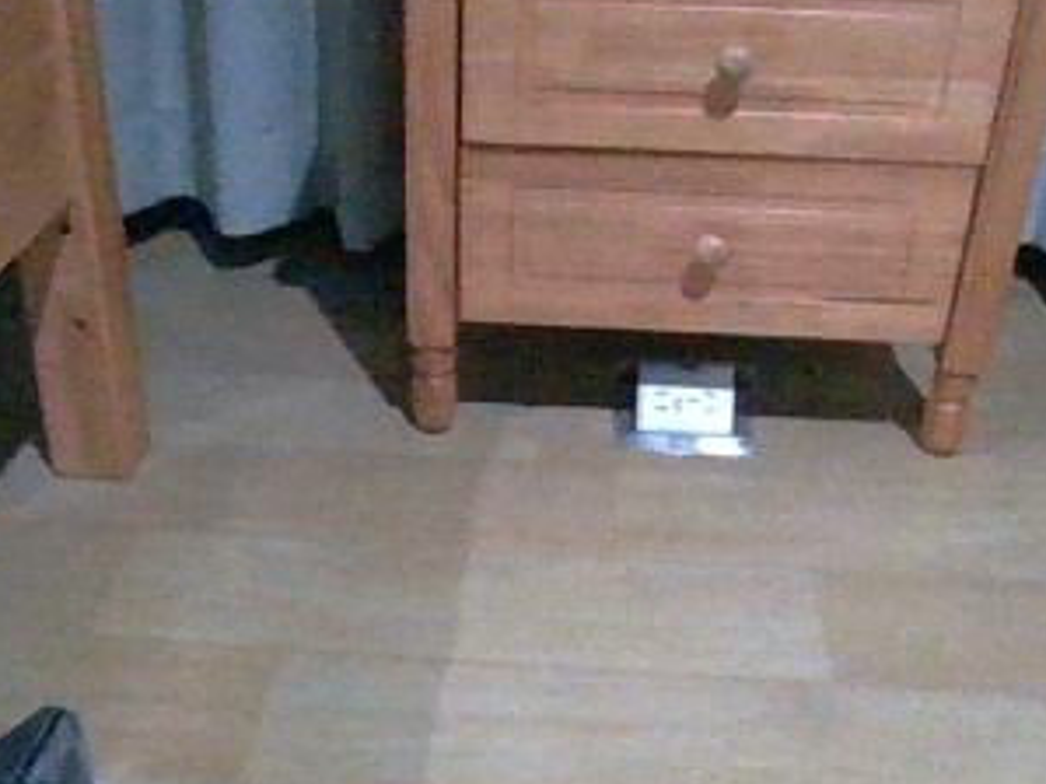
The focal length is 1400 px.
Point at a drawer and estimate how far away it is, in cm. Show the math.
Position in the image: (603, 40)
Endpoints: (463, 35), (1004, 58)
Apparent span = √((1004 − 463)² + (58 − 35)²) = 541 px
Actual span ≈ 36.7 cm
Depth = focal length × actual span ÷ apparent span = 1400 × 36.7 ÷ 541 = 95.0 cm
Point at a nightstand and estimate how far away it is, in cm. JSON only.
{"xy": [736, 19], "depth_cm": 93.6}
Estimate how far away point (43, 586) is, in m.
0.956
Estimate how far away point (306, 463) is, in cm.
110.2
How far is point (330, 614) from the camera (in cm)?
94.0
